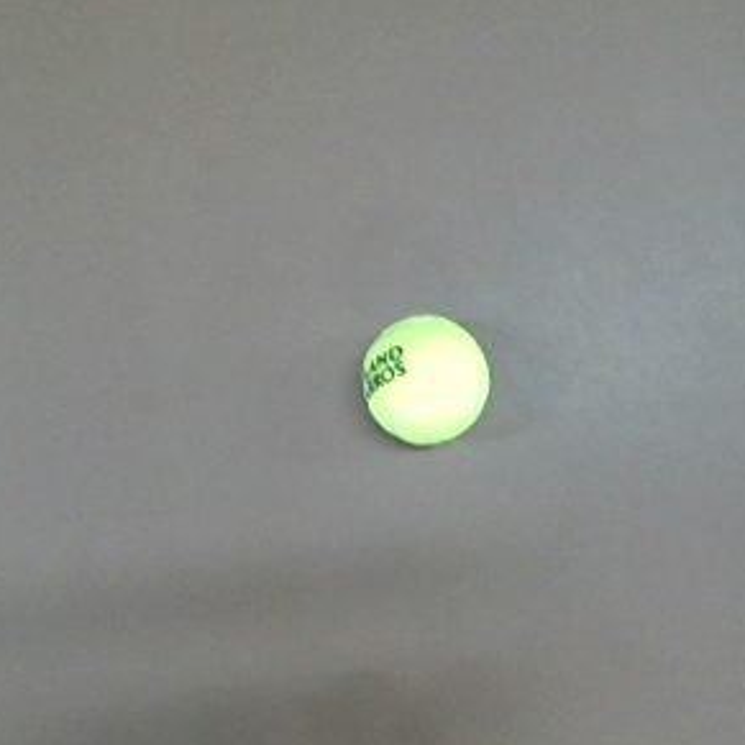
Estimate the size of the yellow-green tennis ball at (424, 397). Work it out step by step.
Actual size ~ 6.6 cm
Endpoints: (424, 316), (424, 444)
Apparent size = 444 - 316 = 128 px
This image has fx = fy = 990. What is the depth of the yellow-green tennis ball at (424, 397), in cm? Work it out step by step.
Distance from the camera = focal length * actual size / apparent size = 990 * 6.6 / 128 = 51.0 cm
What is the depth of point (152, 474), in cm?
56.9
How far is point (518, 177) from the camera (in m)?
0.552
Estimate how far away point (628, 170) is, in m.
0.551
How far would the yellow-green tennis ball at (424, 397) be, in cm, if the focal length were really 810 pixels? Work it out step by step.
Distance from the camera = focal length * actual size / apparent size = 810 * 6.6 / 128 = 41.8 cm
